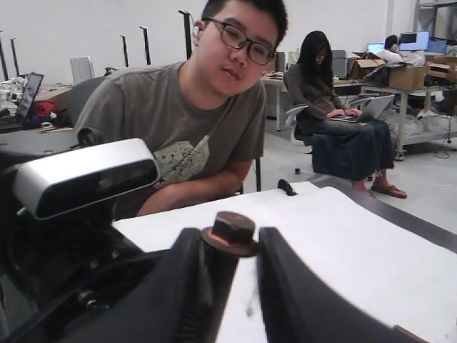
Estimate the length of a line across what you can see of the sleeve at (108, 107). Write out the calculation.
Real size ~ 9.7 cm
Edges: (99, 131), (117, 85)
Size in the image = sqrt((117 - 99)**2 + (131 - 85)**2) = 49 px
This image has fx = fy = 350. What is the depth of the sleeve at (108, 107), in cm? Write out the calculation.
Distance from the camera = focal length * real size / size in the image = 350 * 9.7 / 49 = 69.3 cm
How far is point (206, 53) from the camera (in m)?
0.65
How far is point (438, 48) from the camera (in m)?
4.79
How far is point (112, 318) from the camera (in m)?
0.07
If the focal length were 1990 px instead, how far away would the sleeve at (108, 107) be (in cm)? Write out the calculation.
Distance from the camera = focal length * real size / size in the image = 1990 * 9.7 / 49 = 393.9 cm
